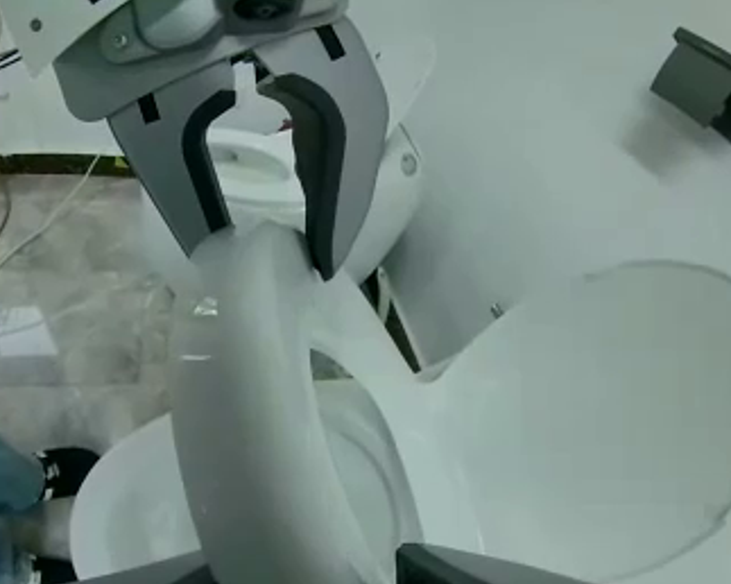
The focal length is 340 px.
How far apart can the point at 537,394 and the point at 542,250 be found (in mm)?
463

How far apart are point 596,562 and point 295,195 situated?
80.0 centimetres

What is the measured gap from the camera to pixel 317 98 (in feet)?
0.43

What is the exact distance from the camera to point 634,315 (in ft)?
1.09

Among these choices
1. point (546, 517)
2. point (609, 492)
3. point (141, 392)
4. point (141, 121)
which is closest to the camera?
point (141, 121)

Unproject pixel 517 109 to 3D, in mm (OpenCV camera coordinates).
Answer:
(390, -483, 849)

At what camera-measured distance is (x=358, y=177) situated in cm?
14.9

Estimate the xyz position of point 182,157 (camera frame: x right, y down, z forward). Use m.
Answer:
(-0.066, -0.053, 0.117)

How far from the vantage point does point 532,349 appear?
16.16 inches

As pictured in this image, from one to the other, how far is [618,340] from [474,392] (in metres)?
0.20

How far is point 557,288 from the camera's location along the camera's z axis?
0.41 metres

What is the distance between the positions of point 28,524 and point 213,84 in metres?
0.82

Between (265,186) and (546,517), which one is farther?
(265,186)

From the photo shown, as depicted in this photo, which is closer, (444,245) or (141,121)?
(141,121)

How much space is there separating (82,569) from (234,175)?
2.821 feet

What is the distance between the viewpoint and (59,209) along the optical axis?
37.33 inches

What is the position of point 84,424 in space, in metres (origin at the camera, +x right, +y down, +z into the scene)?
(-0.631, 0.264, 0.572)

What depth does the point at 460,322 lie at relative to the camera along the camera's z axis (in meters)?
0.93

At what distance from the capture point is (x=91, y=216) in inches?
38.88

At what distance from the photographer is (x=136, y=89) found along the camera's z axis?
9.9cm

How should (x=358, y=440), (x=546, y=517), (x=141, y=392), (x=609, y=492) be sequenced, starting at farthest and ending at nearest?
1. (x=141, y=392)
2. (x=358, y=440)
3. (x=546, y=517)
4. (x=609, y=492)

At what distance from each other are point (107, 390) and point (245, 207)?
537mm

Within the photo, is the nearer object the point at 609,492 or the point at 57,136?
the point at 609,492
